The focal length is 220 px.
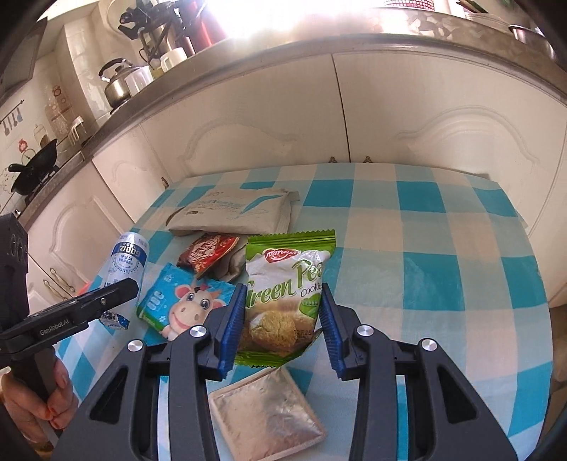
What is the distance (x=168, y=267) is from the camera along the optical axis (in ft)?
0.724

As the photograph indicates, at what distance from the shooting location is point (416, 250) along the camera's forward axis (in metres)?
0.171

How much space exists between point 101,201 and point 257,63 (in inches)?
29.69

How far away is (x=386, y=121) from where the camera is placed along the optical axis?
23.4cm

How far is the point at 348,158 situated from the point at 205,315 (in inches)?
10.81

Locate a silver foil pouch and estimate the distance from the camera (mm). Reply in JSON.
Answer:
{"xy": [266, 415], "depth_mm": 102}

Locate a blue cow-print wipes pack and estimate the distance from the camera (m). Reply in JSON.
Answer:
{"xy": [181, 305], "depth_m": 0.175}

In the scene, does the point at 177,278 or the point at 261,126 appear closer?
the point at 177,278

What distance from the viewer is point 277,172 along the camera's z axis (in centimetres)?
32.2

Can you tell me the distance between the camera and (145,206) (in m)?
0.604

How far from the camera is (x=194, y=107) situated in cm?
30.1

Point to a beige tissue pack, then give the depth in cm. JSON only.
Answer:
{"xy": [234, 212], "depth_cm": 22.5}

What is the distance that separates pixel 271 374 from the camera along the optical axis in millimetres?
122

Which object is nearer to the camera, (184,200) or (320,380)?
(320,380)

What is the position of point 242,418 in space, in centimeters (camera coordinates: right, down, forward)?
(-2.8, 11.9, 10.2)

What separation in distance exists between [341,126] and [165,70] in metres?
0.545

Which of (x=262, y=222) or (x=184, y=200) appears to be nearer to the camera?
(x=262, y=222)

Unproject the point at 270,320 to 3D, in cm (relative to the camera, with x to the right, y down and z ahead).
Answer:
(-0.7, 4.1, 10.0)

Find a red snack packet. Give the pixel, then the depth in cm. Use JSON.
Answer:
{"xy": [209, 253], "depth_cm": 19.3}

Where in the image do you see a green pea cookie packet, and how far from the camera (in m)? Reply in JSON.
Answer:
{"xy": [287, 287], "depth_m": 0.107}

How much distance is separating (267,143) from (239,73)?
0.397ft

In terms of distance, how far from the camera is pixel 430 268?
155 mm
